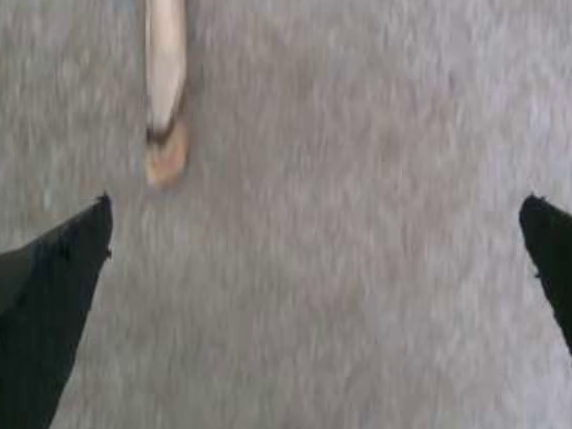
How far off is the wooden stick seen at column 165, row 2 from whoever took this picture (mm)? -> Its depth is about 215 mm.
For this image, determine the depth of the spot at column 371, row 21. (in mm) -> Estimated at 229 mm.
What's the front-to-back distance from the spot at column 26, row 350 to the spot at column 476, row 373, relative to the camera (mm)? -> Close to 155 mm.
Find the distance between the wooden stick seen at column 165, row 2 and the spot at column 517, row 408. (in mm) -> About 211 mm.
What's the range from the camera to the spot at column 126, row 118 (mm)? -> Somewhere near 227 mm.
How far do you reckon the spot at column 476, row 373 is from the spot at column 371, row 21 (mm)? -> About 133 mm, straight-line.
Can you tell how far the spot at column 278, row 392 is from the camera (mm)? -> Roughly 235 mm.
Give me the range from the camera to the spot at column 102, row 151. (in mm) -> Roughly 227 mm.
